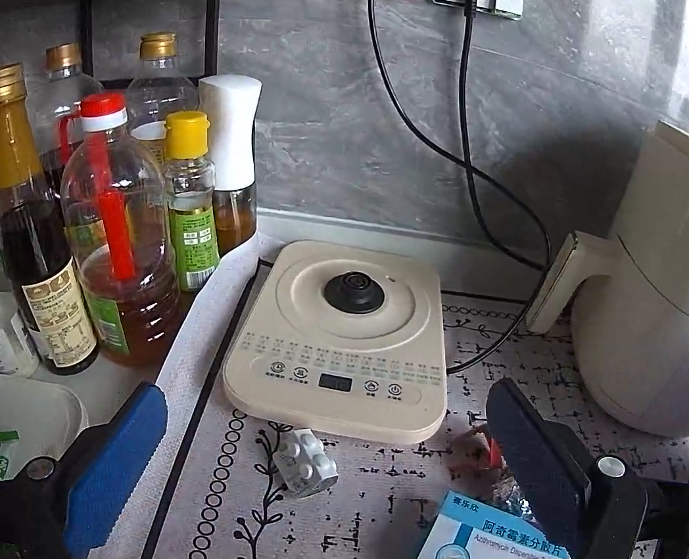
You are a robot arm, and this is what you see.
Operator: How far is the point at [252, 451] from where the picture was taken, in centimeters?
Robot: Roughly 26.6 cm from the viewpoint.
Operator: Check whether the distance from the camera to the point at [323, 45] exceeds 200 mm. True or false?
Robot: True
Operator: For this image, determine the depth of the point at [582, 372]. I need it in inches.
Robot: The camera is 13.6 in from the point at [582, 372].
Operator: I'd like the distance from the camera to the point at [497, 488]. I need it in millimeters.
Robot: Approximately 249 mm.
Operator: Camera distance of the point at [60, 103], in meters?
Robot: 0.269 m or so.
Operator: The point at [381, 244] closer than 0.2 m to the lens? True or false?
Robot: False
